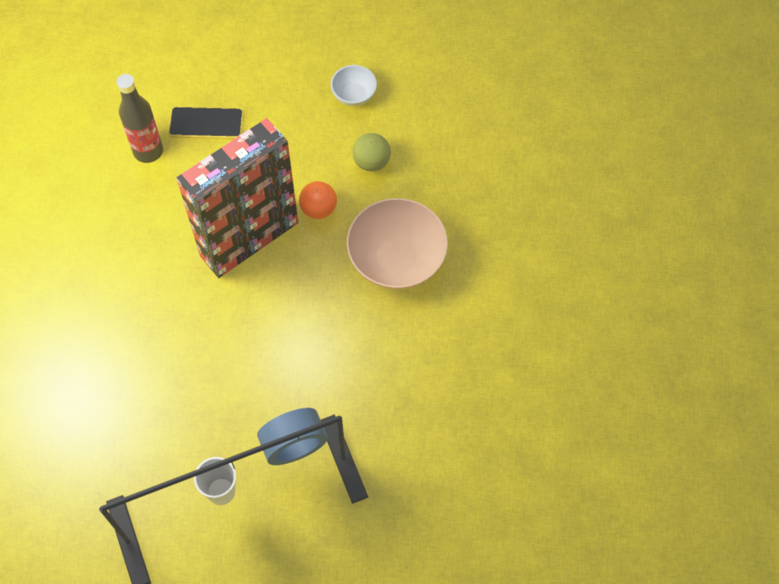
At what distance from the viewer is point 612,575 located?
2.005 metres

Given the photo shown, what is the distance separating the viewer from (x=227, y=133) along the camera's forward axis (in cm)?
236.1

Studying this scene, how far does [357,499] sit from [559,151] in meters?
0.802

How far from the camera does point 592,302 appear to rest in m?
2.219

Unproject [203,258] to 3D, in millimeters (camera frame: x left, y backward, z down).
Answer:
(347, -2239, -62)

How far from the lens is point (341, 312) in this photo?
7.241ft

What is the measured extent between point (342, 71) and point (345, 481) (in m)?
0.838

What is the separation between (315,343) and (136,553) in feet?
1.580

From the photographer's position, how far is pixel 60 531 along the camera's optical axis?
2.031 metres

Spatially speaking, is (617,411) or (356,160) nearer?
(617,411)

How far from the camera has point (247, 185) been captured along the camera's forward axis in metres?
2.046

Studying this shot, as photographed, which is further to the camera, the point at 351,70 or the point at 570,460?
the point at 351,70

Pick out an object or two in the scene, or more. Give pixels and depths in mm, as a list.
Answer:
- cup (217, 482): 1974 mm

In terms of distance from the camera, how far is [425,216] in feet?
7.368

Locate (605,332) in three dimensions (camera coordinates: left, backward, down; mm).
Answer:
(-394, -2193, 74)

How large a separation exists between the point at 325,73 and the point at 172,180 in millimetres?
384

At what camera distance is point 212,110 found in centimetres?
238.4

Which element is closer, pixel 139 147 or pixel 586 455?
pixel 586 455
